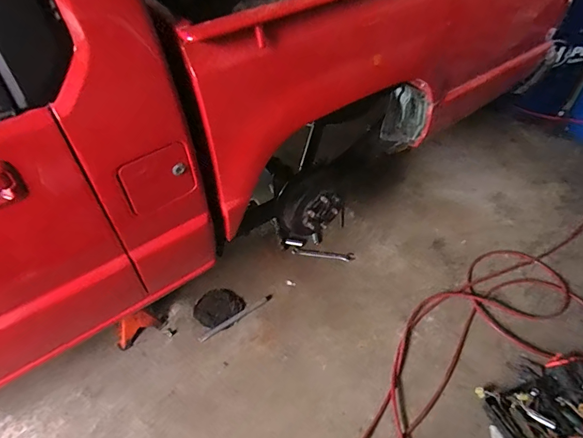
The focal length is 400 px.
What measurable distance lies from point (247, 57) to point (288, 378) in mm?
1150

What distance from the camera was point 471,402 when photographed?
1.416m

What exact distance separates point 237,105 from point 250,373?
1.039 metres

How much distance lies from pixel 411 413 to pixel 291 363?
0.457 meters

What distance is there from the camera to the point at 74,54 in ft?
2.184

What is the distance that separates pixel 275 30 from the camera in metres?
0.846

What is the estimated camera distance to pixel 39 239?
3.603 feet

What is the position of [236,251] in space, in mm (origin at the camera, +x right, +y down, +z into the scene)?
(-243, 143, 1793)

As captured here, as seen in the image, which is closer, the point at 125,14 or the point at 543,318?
the point at 125,14

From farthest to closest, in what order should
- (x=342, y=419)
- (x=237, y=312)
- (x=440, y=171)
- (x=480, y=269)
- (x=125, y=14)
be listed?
(x=440, y=171), (x=480, y=269), (x=237, y=312), (x=342, y=419), (x=125, y=14)

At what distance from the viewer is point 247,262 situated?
1838 millimetres

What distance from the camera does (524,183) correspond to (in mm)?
2299

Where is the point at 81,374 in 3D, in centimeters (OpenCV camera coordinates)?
(-77.2, 57.1, 148.6)

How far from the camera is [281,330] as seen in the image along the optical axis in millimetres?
1649

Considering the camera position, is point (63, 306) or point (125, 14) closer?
point (125, 14)

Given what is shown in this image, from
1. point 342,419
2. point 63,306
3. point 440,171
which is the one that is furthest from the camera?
point 440,171

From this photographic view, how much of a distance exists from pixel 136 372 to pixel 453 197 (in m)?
1.801

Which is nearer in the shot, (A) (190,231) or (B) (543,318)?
(A) (190,231)

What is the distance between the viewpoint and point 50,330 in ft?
3.301

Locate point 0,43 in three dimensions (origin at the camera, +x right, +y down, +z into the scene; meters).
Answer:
(-0.454, -0.274, 0.628)

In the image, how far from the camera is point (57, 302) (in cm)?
93.7

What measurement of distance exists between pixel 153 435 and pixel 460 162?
2.131 meters

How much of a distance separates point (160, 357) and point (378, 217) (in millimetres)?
1235
